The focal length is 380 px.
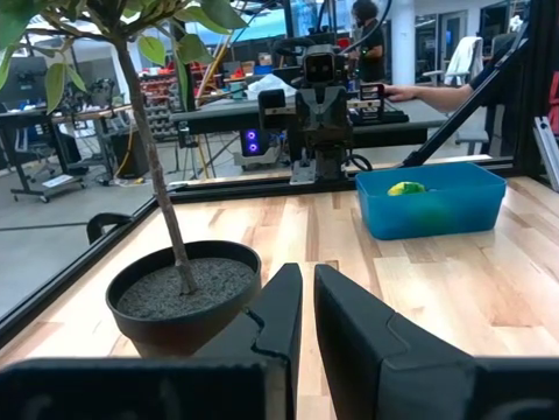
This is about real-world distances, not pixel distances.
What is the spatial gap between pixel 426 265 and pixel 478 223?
0.147 metres

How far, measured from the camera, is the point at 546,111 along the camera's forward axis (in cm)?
79.4

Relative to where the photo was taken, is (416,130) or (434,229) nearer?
(434,229)

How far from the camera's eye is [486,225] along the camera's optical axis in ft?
2.068

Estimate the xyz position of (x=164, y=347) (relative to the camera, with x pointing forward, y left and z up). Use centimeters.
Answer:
(30.9, 9.5, -11.4)

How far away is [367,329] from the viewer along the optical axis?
2.65 inches

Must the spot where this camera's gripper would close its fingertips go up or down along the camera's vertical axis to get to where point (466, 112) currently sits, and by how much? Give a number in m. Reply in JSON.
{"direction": "up", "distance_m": 0.249}

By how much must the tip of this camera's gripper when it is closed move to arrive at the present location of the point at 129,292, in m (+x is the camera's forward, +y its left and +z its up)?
(0.254, 0.154, -0.060)

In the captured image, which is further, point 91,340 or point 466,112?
point 466,112

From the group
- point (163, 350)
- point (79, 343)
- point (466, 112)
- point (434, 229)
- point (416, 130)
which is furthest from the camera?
point (416, 130)

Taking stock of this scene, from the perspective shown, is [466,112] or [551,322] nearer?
[551,322]

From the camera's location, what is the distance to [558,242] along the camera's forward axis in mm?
576

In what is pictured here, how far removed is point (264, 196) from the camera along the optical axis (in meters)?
0.941

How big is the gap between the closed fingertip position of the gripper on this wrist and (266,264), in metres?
0.502

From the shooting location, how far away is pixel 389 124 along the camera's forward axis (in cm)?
150.4

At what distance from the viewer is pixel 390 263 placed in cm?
57.3

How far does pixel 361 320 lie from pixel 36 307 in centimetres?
58.5

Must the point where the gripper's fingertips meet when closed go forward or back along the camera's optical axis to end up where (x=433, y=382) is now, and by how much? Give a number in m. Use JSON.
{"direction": "back", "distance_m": 0.067}

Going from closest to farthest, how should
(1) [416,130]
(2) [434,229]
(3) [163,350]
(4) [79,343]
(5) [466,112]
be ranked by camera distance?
(3) [163,350] → (4) [79,343] → (2) [434,229] → (5) [466,112] → (1) [416,130]

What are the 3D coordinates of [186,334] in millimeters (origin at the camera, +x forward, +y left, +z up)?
(305, 76, -101)

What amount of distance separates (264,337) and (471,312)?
0.465 metres

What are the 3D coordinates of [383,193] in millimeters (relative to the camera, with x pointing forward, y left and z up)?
(770, -211, 34)

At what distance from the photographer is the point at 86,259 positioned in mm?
646

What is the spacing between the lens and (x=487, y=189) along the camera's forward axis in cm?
60.3

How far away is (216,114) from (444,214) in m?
1.056

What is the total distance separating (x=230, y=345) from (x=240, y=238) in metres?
0.657
